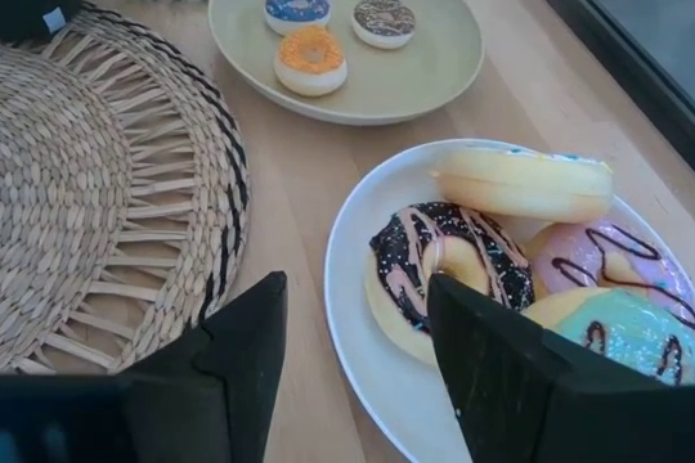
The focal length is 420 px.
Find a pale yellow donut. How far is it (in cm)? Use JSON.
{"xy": [519, 184], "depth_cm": 18.5}
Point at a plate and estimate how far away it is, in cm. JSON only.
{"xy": [399, 387], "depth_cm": 18.8}
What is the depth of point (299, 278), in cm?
21.9
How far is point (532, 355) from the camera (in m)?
0.064
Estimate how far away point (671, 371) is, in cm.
15.0
